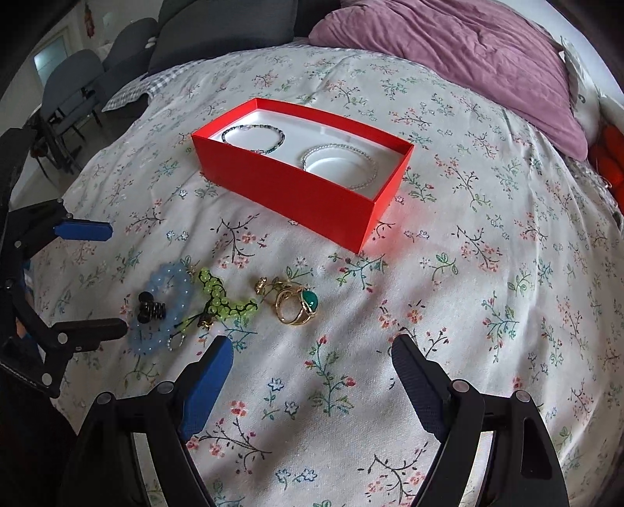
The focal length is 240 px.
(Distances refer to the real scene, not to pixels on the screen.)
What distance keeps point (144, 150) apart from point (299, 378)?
1.259 ft

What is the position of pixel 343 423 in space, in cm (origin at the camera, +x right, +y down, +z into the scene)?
(1.8, 8.9, 12.3)

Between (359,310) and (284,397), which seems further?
(359,310)

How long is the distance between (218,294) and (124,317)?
0.095 m

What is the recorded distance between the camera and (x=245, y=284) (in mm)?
171

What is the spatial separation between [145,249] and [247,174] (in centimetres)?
11.7

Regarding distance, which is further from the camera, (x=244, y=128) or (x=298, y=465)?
(x=244, y=128)

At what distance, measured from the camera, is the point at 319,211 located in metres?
0.167

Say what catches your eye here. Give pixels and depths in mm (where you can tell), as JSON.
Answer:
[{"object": "green bead bracelet", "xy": [222, 300]}, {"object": "pearl bracelet", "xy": [339, 166]}, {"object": "dark beaded bracelet", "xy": [254, 136]}, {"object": "purple pillow", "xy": [468, 51]}, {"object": "light blue bead bracelet", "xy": [171, 281]}, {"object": "red box", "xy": [312, 194], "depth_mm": 156}]

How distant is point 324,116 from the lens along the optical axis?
192 millimetres

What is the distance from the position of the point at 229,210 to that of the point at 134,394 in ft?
0.570

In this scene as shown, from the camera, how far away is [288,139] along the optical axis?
0.197 meters

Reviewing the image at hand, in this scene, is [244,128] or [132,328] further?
[244,128]

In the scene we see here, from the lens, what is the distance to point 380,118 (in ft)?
0.864

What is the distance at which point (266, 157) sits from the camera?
150 millimetres

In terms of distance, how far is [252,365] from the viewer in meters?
0.147

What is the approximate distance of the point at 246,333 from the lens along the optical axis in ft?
0.515

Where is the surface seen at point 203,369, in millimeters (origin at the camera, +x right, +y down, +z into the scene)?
(-42, 37, 81)
